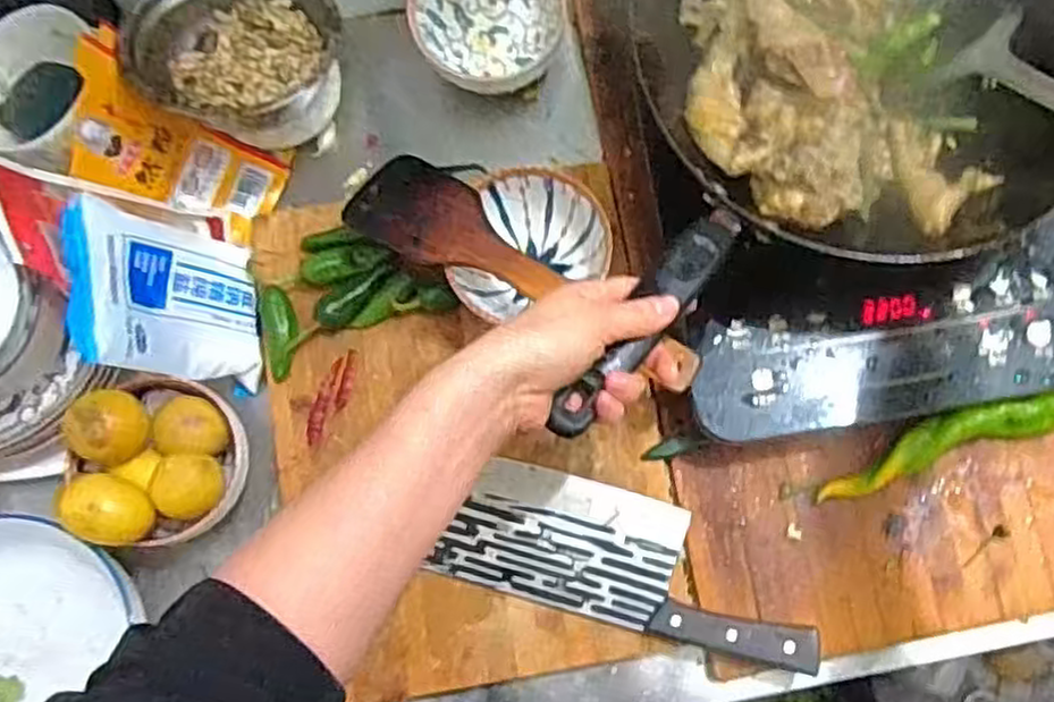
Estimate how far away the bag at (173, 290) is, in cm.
56.1
